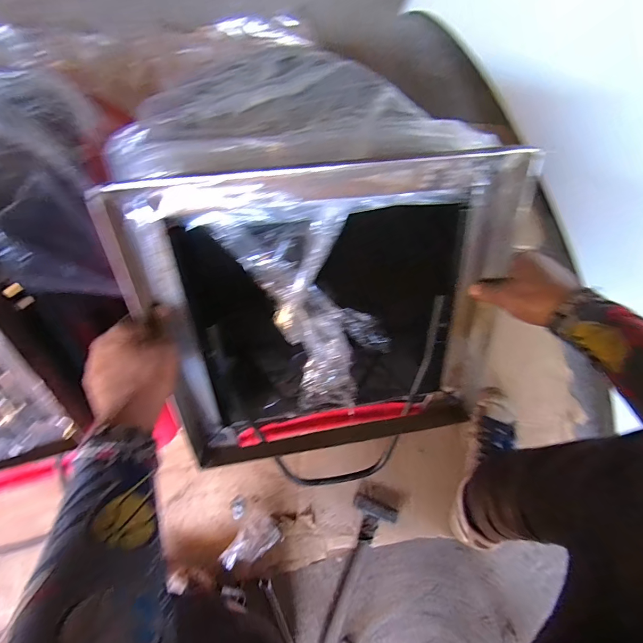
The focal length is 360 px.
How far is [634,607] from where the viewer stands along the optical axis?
325 mm

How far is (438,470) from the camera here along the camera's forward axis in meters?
0.693

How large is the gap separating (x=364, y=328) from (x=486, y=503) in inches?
12.77

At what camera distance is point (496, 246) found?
16.64 inches

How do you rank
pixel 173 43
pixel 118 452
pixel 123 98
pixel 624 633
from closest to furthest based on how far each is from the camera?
1. pixel 118 452
2. pixel 624 633
3. pixel 123 98
4. pixel 173 43

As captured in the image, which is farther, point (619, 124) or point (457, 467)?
point (457, 467)

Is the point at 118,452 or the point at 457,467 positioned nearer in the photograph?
the point at 118,452

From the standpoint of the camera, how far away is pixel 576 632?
1.142 ft

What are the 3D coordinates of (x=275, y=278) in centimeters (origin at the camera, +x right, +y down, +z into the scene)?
(-5.7, -5.3, 45.0)

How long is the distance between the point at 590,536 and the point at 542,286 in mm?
270

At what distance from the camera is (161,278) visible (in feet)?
1.229

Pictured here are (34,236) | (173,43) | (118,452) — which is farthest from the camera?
(173,43)

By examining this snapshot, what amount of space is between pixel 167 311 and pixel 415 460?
540mm

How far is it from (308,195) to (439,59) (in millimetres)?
1042

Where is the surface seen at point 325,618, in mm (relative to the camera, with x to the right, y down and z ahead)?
(7, 504, 616)

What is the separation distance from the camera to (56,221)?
45.1 cm

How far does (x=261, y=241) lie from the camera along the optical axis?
433 mm

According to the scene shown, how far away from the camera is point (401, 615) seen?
63.2 cm

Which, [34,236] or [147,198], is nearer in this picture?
[147,198]

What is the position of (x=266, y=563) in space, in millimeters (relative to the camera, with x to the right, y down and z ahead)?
(-96, 426, 636)

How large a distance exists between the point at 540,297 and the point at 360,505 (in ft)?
1.653

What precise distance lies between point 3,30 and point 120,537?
139.2cm

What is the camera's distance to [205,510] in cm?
65.7
